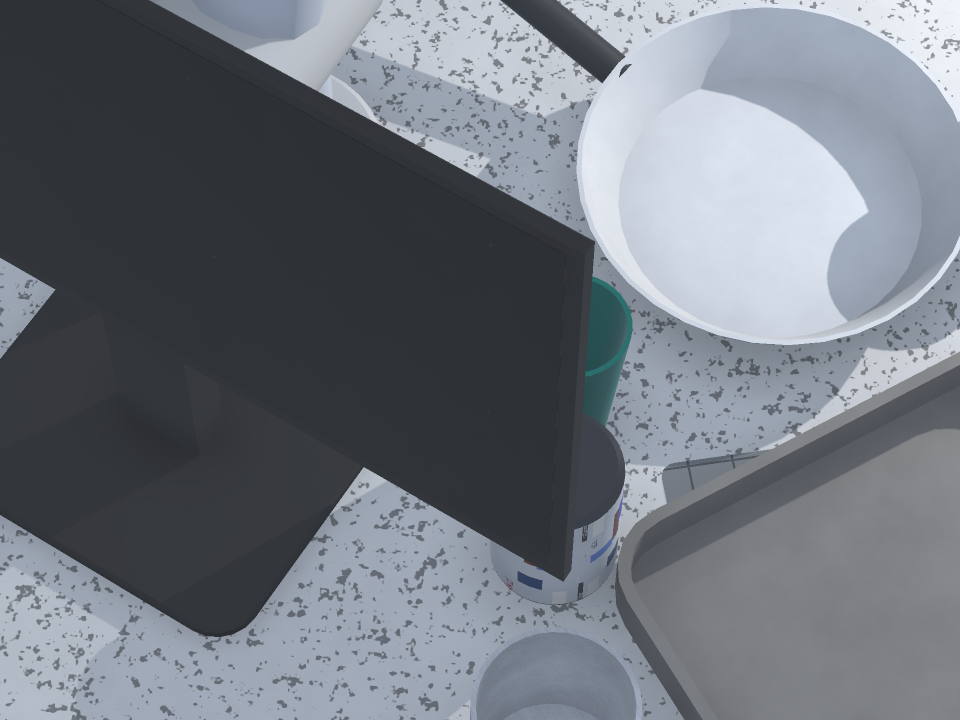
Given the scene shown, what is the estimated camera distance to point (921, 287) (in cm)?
179.9

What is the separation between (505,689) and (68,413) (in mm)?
320

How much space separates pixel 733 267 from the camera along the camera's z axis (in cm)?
184.8

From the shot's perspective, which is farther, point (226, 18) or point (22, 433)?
point (22, 433)

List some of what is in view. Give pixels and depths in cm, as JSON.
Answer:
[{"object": "pan", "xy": [766, 169], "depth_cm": 188.0}]

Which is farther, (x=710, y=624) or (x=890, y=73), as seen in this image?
(x=890, y=73)

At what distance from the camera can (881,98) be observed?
189.1cm

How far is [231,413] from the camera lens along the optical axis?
1.794 meters

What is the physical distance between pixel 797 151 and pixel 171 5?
0.431 metres

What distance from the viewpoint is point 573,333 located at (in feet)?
4.441

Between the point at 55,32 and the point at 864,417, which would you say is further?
the point at 864,417

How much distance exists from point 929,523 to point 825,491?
0.063 metres

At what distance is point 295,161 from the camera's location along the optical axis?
1.374m

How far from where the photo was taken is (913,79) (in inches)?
73.70

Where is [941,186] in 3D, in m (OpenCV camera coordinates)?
(0.281, -0.105, 1.855)

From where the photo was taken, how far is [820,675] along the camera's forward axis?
5.659 feet

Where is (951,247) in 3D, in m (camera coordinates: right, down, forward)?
(0.280, -0.067, 1.811)

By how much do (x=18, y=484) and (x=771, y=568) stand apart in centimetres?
43.9
